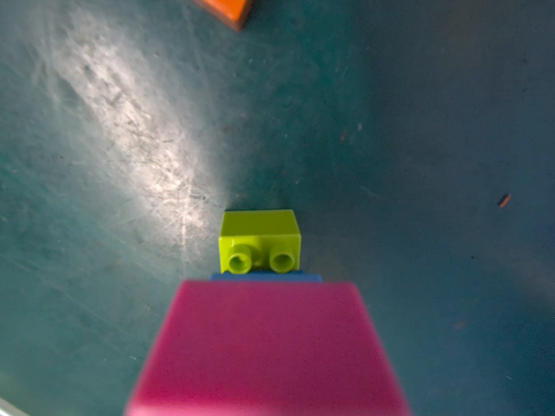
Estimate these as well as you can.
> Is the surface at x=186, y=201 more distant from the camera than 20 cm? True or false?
false
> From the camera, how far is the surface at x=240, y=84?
about 8.3 cm
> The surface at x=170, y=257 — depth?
about 10.9 cm
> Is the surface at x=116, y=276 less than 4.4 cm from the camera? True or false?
false
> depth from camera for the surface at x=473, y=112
about 10.1 cm
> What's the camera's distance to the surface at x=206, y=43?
about 7.6 cm
